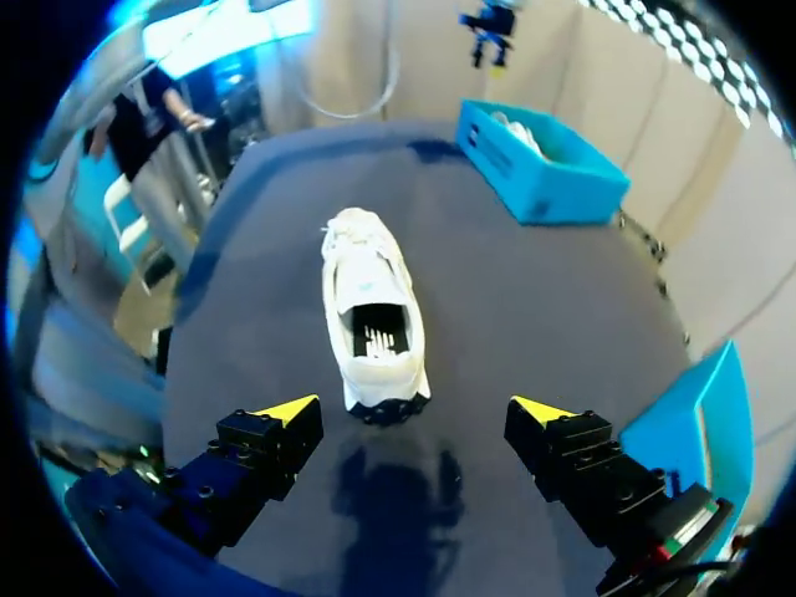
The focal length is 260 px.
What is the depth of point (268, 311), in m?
0.327
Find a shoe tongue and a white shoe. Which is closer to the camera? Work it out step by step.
Shoe tongue: at (366, 280), depth ≈ 24.3 cm
White shoe: at (374, 322), depth ≈ 28.8 cm
Compare the depths: 24.3 < 28.8
Answer: shoe tongue
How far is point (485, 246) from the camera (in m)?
0.419
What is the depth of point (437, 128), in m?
0.700
